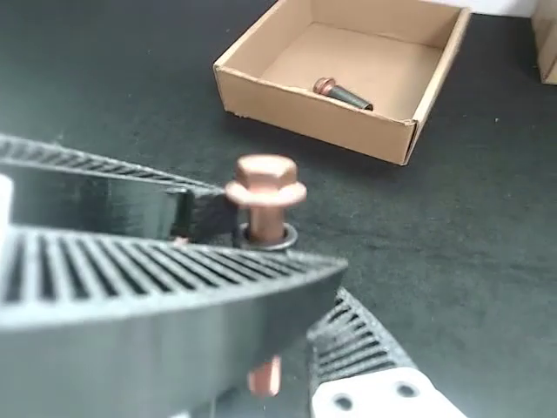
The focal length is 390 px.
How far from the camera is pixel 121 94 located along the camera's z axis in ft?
1.205

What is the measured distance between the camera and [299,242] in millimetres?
247

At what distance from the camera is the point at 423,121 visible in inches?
10.37

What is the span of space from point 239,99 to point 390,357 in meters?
0.249

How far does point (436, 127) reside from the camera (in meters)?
0.299

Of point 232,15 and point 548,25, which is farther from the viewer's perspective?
point 232,15

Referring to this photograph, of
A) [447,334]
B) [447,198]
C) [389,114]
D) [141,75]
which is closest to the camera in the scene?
[447,334]

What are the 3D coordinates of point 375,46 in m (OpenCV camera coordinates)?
(0.093, -0.144, 0.365)

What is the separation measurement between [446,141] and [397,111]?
45mm

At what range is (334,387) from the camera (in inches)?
3.06

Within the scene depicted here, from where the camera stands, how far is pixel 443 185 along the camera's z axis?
0.865 ft

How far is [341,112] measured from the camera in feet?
0.859

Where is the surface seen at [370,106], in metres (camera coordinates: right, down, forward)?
(0.072, -0.073, 0.297)

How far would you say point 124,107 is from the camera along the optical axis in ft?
1.166

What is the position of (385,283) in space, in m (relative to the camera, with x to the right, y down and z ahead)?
(0.062, 0.045, 0.224)

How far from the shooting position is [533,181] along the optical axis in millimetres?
258

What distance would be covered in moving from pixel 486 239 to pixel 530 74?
182 mm

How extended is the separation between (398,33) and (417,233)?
21.2 cm

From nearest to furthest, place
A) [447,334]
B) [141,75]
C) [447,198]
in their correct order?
[447,334] → [447,198] → [141,75]

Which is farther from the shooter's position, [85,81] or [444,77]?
[85,81]

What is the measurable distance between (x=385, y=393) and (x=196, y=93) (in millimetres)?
323

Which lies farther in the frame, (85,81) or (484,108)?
(85,81)

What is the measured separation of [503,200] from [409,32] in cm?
18.6
